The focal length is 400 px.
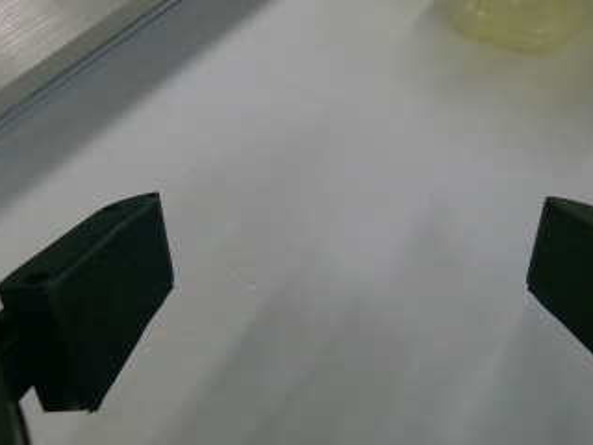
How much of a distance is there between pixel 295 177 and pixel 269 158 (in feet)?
0.048

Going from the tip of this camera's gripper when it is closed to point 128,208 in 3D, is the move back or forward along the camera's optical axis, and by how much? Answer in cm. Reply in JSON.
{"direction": "back", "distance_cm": 2.0}

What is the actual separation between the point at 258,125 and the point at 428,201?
0.080 m

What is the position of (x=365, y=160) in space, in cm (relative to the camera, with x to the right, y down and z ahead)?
(2.8, -2.5, 16.3)

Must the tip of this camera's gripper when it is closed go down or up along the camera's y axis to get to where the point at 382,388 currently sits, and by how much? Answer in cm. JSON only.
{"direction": "down", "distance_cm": 4.9}

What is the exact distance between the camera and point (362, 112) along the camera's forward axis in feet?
0.573

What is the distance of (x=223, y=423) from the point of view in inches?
4.82

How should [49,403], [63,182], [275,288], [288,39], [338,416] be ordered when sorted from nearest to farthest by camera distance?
[49,403] < [338,416] < [275,288] < [63,182] < [288,39]

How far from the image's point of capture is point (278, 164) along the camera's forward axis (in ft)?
0.545

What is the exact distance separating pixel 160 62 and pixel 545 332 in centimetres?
20.3

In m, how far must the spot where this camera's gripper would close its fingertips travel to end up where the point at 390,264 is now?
0.036

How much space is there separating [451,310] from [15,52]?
22.2 centimetres

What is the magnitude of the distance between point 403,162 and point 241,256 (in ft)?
0.242

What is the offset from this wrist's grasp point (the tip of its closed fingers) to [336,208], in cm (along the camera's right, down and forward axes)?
(-0.2, -0.7, 4.3)

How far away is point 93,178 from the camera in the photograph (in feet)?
0.569

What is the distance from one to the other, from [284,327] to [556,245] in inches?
3.32

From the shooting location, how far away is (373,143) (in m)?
0.166

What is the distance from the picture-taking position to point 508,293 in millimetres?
130

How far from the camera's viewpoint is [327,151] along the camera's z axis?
0.547 feet

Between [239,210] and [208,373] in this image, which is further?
[239,210]

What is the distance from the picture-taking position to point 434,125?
0.549 ft

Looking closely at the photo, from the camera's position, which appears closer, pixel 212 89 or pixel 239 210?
pixel 239 210

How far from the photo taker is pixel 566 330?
4.83 inches

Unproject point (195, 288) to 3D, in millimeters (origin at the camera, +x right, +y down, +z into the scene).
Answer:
(-35, 23, 145)

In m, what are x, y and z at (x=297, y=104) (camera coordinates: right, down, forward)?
(0.001, -0.053, 0.181)

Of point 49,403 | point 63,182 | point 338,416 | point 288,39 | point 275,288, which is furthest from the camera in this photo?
point 288,39

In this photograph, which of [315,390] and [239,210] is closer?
[315,390]
